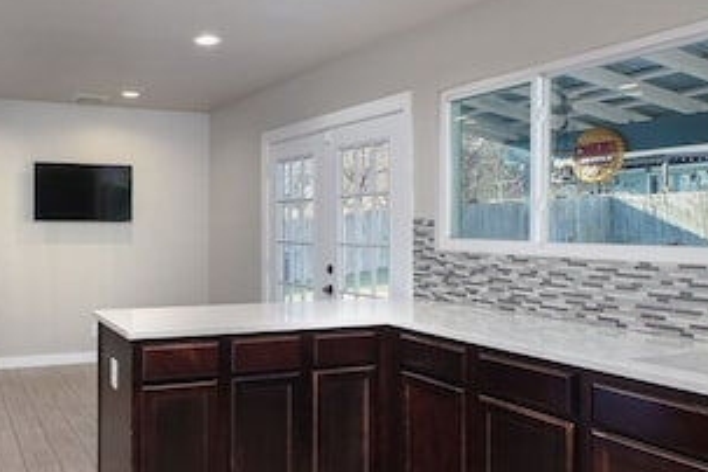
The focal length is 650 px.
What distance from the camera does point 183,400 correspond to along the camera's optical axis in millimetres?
2664

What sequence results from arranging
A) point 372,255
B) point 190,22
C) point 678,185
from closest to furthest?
point 678,185 → point 190,22 → point 372,255

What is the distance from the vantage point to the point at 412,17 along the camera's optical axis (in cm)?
383

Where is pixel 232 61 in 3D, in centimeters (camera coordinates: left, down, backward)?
(90, -128, -464)

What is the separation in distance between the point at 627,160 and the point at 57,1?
2826mm

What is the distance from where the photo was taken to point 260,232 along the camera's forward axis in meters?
5.71

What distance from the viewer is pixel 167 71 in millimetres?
4792

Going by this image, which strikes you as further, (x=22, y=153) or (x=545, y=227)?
(x=22, y=153)

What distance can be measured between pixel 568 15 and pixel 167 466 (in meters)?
2.68

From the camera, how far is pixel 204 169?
21.9ft

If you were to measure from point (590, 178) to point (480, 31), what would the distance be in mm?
983

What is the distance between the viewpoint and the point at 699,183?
287 cm

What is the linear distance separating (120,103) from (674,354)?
5.04 meters

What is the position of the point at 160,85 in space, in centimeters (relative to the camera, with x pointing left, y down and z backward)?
(165, -128, -526)

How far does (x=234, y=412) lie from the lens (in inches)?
110

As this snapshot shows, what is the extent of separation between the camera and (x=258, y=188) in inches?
225

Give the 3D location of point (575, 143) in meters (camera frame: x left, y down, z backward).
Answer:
(-0.99, -0.44, -3.34)

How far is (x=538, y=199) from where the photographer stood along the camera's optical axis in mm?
3453

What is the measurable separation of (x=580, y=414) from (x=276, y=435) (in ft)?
3.97

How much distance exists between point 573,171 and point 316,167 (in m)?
2.08

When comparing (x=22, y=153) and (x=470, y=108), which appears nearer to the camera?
(x=470, y=108)

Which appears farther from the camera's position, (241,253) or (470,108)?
(241,253)

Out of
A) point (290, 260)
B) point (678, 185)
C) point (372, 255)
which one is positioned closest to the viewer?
point (678, 185)
